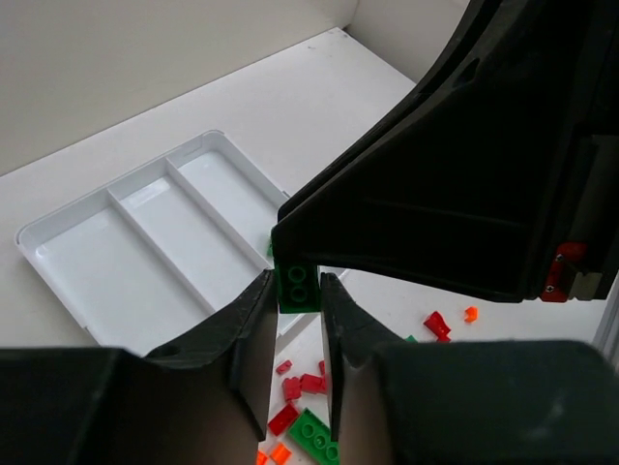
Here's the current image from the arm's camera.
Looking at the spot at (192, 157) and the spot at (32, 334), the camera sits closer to the spot at (32, 334).
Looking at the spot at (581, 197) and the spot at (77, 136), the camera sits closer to the spot at (581, 197).
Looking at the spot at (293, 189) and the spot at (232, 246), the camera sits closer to the spot at (232, 246).
